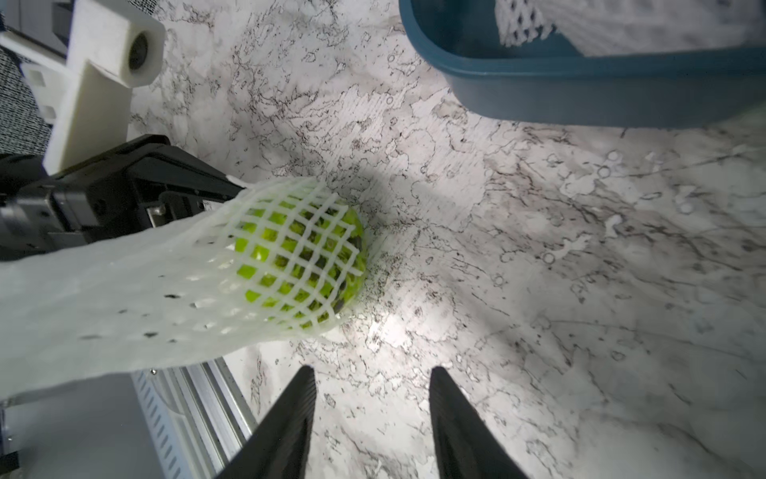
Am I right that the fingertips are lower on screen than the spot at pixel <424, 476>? No
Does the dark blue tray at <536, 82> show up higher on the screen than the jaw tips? Yes
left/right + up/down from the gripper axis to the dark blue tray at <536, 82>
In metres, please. right by 0.061 / up by 0.090
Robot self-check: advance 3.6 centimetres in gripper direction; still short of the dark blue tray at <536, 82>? Yes
